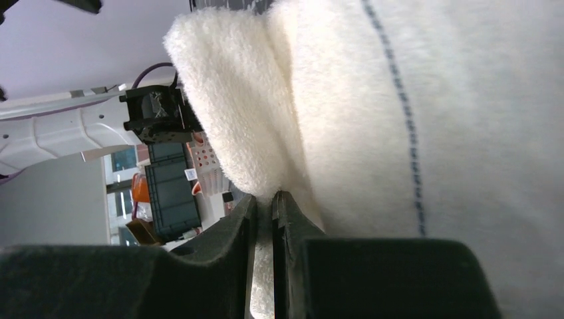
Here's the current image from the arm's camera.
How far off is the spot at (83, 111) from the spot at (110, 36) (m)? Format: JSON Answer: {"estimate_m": 0.313}
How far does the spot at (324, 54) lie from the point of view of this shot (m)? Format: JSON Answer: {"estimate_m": 0.104}
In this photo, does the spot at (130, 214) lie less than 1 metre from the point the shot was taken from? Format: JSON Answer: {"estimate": false}
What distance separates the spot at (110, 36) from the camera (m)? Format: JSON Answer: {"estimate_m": 0.631}
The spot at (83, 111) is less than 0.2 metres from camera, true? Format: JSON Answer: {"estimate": false}
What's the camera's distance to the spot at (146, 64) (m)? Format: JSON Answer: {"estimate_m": 0.731}
